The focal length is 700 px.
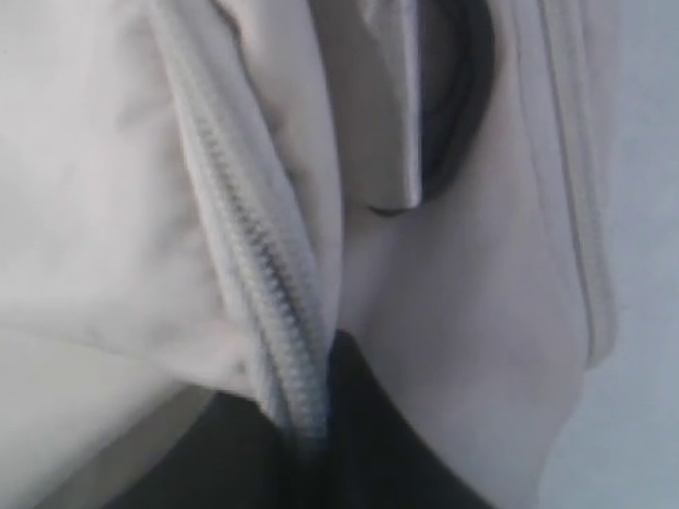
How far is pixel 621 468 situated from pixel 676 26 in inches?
7.47

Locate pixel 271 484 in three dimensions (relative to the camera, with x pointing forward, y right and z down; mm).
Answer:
(80, -8, 25)

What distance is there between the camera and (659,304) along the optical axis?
0.31 meters

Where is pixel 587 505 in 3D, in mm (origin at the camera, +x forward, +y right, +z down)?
(332, 110, 111)

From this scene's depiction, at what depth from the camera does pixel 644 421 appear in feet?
1.05

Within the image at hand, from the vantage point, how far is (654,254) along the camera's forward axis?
0.30 metres

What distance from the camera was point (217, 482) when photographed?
7.4 centimetres

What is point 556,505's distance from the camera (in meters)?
0.33

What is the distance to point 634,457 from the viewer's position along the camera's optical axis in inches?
12.78

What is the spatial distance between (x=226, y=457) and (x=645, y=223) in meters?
0.26

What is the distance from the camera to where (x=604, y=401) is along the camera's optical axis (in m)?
0.32

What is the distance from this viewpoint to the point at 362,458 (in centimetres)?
8.1

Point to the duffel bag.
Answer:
(21, 99)
